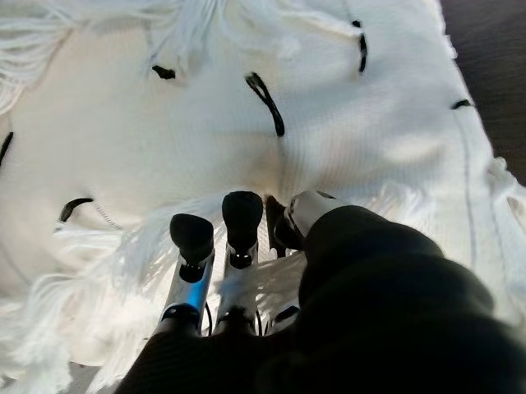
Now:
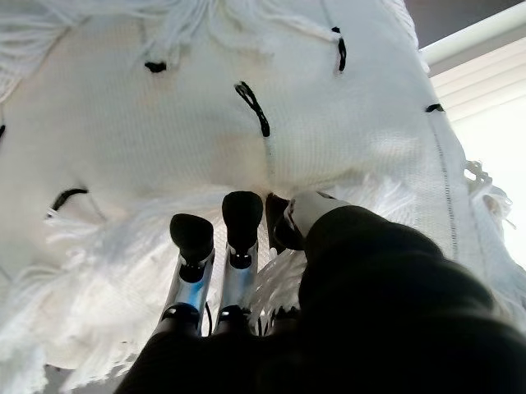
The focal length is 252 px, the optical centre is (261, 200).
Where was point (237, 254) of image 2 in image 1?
on the gripper
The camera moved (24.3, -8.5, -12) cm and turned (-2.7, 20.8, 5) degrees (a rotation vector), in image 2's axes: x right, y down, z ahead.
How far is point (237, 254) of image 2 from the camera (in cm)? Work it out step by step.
In image 1: it moves with the camera, so can't triangulate
Depth: about 11.1 cm
